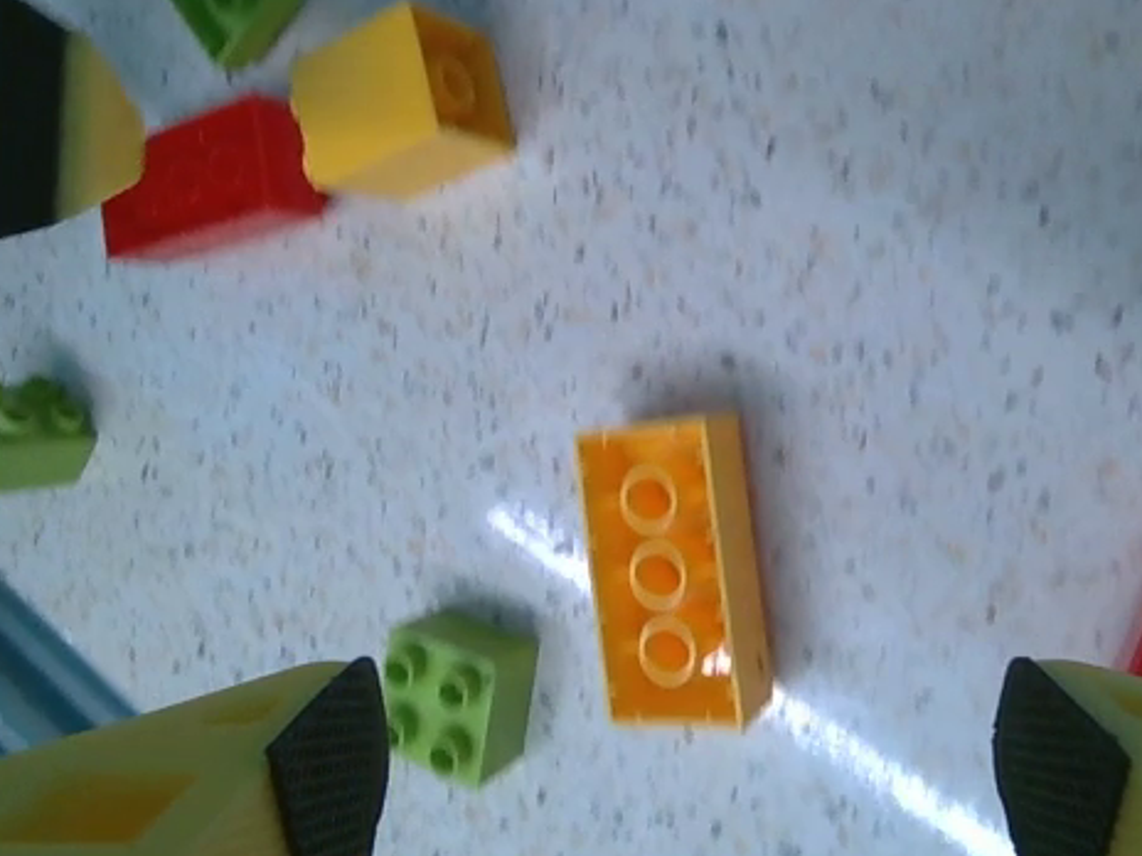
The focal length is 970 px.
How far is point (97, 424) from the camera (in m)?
0.308
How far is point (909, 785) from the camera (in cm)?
20.3
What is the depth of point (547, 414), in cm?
23.8
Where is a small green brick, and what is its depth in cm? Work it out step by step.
Position in the image: (456, 692)
Edges: (432, 771), (476, 615)
Size in pixels = sqrt((476 - 432)**2 + (771 - 615)**2) = 162 px
Actual size ~ 3.8 cm
Distance = focal length * actual size / size in pixels = 970 * 3.8 / 162 = 22.8 cm
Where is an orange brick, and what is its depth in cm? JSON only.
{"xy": [673, 571], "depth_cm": 20.1}
